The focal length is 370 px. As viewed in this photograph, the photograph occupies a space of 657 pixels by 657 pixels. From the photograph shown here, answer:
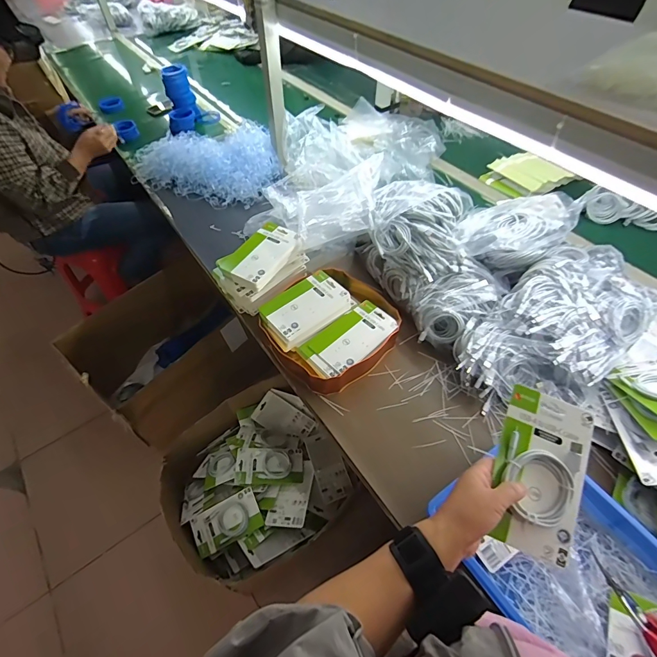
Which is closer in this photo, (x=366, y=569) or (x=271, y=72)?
(x=366, y=569)

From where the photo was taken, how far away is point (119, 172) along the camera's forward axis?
1.62m

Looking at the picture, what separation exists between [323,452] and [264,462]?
0.17m

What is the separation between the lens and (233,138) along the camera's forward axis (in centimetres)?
116.8

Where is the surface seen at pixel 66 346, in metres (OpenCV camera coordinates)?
(-0.940, 0.066, 1.310)

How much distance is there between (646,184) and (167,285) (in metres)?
1.58

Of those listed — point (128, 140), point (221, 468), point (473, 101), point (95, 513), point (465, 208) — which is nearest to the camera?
point (473, 101)

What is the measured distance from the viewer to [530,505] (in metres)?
0.41

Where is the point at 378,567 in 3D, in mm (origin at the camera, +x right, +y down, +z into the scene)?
(47, 226, 346)

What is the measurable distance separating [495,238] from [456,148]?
2.842 feet

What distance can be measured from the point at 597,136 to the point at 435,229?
1.016 ft

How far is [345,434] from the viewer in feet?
2.26

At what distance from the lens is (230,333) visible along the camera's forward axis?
132.8 cm

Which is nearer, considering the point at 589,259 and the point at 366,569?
the point at 366,569

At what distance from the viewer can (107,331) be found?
1.44 meters

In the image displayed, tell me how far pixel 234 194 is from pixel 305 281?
1.650 feet

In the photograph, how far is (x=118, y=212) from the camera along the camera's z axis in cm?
147.9

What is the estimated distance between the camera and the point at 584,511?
600mm

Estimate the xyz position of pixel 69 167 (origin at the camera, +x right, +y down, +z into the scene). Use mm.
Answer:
(-852, -529, 1203)

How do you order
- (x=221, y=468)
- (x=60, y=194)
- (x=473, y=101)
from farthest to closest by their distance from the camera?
1. (x=60, y=194)
2. (x=221, y=468)
3. (x=473, y=101)

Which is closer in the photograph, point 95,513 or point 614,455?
point 614,455

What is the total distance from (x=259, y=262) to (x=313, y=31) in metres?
0.58

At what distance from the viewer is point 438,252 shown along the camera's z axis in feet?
2.51
